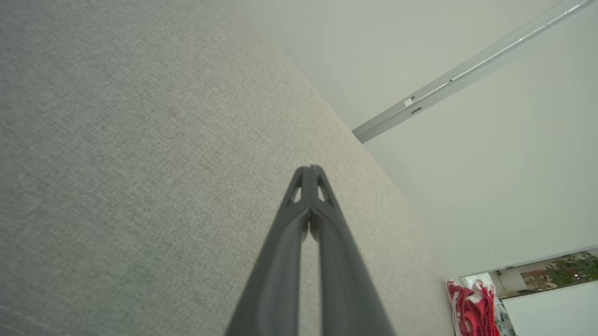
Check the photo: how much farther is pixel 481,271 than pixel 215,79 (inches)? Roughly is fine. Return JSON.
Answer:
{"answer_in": 37}
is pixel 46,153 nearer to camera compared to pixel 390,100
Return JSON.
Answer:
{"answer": true}
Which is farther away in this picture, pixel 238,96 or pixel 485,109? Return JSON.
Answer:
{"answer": "pixel 485,109"}
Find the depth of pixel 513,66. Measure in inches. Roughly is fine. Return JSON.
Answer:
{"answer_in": 24}
